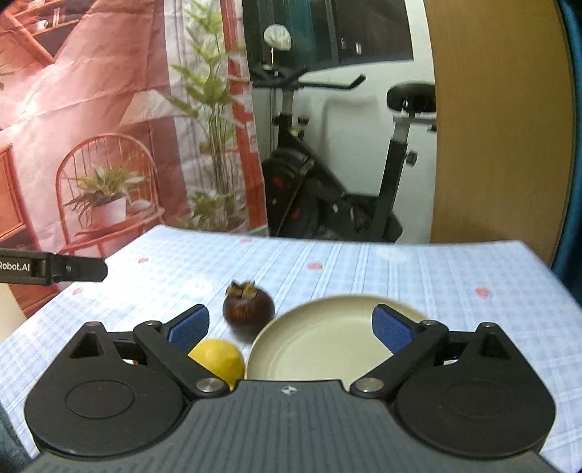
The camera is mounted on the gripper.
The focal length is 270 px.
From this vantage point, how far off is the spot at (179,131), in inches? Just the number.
36.9
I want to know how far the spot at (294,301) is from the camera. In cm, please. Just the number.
35.6
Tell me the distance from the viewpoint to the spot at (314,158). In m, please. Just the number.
1.162
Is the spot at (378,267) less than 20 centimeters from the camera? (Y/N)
N
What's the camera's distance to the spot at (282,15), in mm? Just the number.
1383
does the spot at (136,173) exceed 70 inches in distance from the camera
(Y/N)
N
